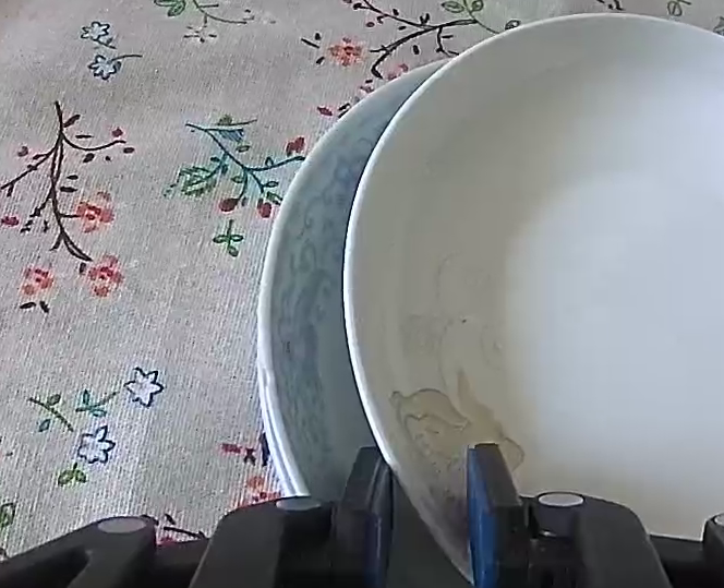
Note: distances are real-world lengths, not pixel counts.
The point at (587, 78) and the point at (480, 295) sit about 7 centimetres from each other.
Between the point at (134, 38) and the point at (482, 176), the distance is 11 centimetres.
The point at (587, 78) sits 20 centimetres from the camera.
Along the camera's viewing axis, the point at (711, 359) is 19 centimetres out.
